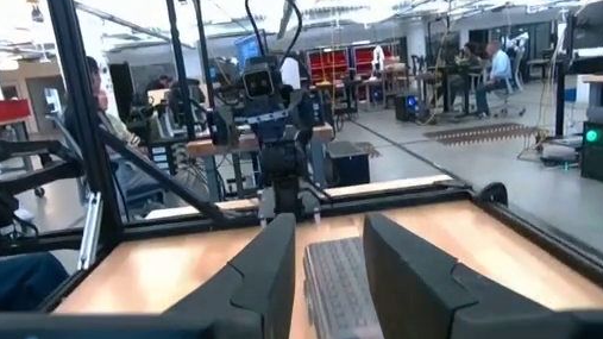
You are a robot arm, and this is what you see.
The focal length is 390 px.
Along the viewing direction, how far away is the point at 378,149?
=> 4914 millimetres
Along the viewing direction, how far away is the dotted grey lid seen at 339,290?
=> 409 millimetres
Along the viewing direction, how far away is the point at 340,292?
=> 406 millimetres
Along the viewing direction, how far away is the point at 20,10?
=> 4576 millimetres
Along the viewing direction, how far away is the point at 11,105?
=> 4154 millimetres
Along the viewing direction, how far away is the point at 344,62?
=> 5462 millimetres
